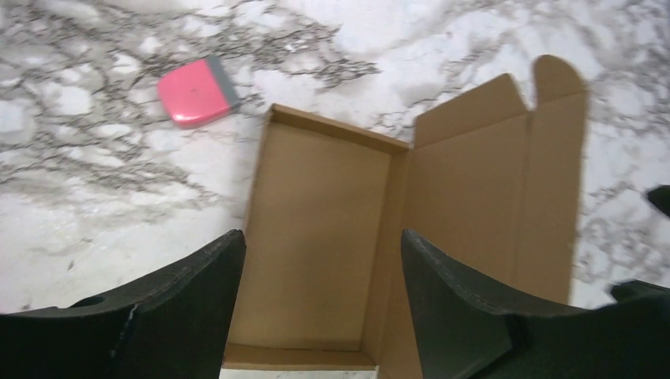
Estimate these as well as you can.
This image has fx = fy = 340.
Prompt: If this photo were printed on thin paper, held up to a light and viewed from the back, on which side would the cardboard at pixel (478, 187) be: left or right?
Response: Left.

Prompt: To keep clear of the pink eraser, which way should the gripper head, left or right, from the camera's view?
Response: Right.

